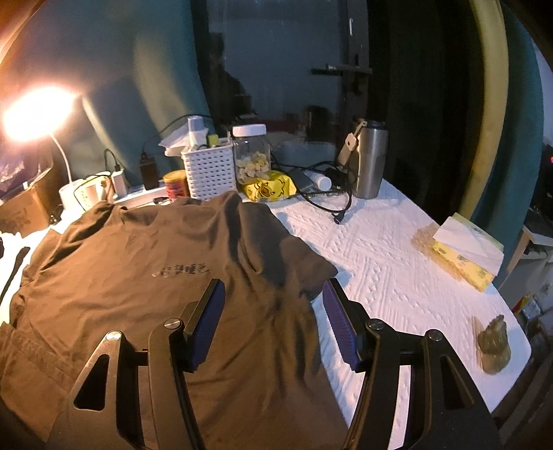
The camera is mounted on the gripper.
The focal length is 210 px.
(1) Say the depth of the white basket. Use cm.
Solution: roughly 38.2 cm
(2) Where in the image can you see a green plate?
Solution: not in the image
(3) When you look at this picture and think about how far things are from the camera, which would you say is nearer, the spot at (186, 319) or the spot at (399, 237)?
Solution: the spot at (186, 319)
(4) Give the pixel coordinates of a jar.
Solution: (251, 156)
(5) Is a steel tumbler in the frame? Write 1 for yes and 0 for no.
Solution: 1
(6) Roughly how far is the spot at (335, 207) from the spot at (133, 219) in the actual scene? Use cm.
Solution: roughly 39.6 cm
